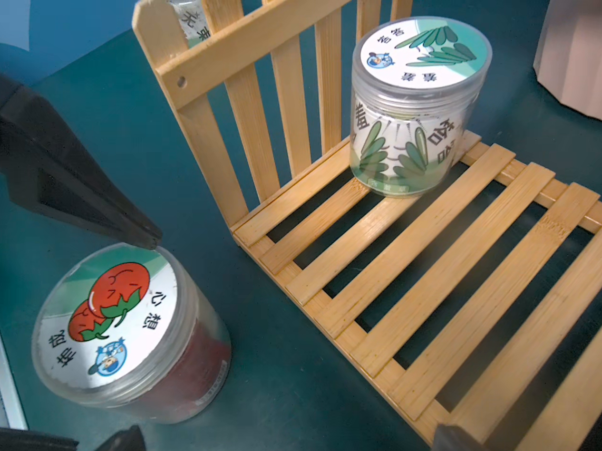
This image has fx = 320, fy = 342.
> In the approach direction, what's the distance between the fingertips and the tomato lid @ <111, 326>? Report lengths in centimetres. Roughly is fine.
Close to 7 centimetres.
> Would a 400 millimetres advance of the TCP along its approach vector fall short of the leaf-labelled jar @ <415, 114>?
No.
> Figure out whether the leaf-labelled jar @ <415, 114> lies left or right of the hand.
Right for the leaf-labelled jar @ <415, 114>.
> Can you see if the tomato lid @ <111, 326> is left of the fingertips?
Yes.
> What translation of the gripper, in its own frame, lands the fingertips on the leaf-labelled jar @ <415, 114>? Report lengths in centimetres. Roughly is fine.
You'd move 8 centimetres to the right, 8 centimetres up and 16 centimetres forward.
